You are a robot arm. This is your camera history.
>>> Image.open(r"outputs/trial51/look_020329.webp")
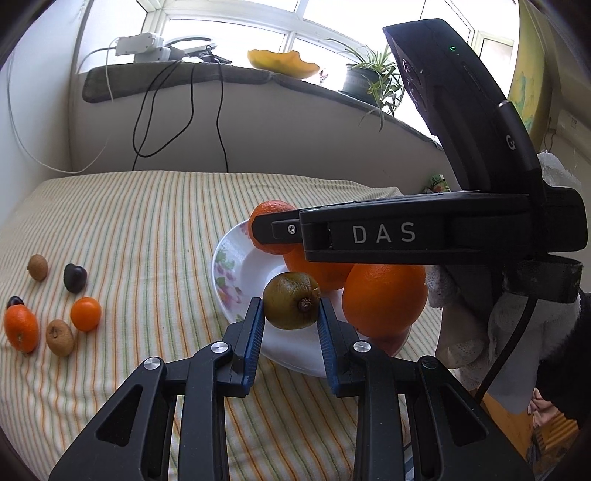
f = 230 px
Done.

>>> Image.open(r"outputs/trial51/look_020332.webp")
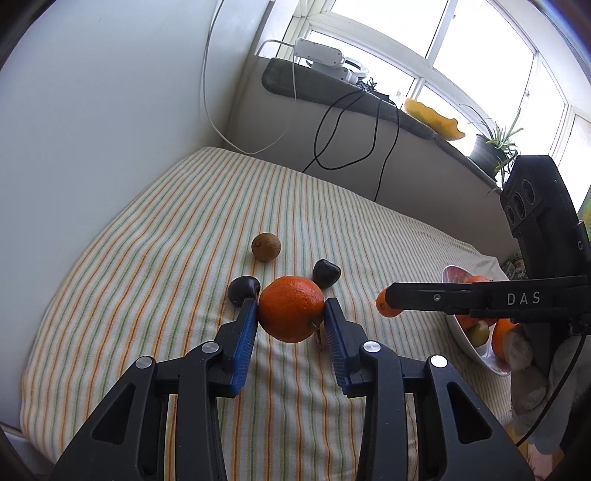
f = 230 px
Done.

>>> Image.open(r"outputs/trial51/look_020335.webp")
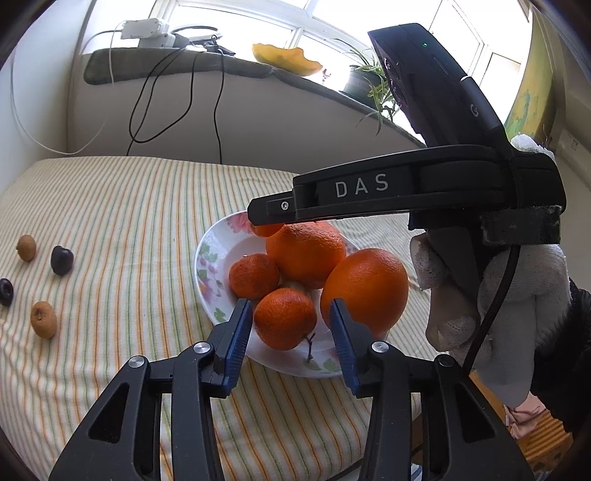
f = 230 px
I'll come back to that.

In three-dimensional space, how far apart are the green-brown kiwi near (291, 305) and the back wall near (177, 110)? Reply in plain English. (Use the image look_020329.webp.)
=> The distance of the green-brown kiwi near (291, 305) from the back wall near (177, 110) is about 17.4 inches.
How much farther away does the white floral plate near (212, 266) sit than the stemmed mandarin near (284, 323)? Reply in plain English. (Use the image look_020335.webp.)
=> The distance from the camera to the white floral plate near (212, 266) exceeds that to the stemmed mandarin near (284, 323) by 1.7 inches.
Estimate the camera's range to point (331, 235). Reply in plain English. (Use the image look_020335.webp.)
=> Seen from the camera, point (331, 235) lies at a depth of 7.4 inches.
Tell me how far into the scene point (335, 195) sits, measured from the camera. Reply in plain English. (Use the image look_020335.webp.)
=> In camera coordinates, point (335, 195) has a depth of 3.0 inches.
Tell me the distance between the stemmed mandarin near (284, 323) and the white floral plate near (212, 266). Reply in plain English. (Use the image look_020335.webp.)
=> From the stemmed mandarin near (284, 323) to the white floral plate near (212, 266) it is 3.0 inches.
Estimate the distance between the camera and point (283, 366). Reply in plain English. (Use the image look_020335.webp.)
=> Seen from the camera, point (283, 366) lies at a depth of 4.8 inches.
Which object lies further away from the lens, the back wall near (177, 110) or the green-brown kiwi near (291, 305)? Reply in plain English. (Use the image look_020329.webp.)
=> When the back wall near (177, 110) and the green-brown kiwi near (291, 305) are compared by camera distance, the farther is the back wall.
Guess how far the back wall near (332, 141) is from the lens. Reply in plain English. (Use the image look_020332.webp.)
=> The back wall near (332, 141) lies at roughly 17.6 inches from the camera.
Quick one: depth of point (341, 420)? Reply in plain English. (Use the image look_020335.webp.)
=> Point (341, 420) has a depth from the camera of 5.0 inches.
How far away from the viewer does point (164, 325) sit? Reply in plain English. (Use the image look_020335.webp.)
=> The distance between the lens and point (164, 325) is 5.4 inches.
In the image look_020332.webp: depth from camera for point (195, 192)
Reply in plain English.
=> The picture puts point (195, 192) at a depth of 9.6 inches.
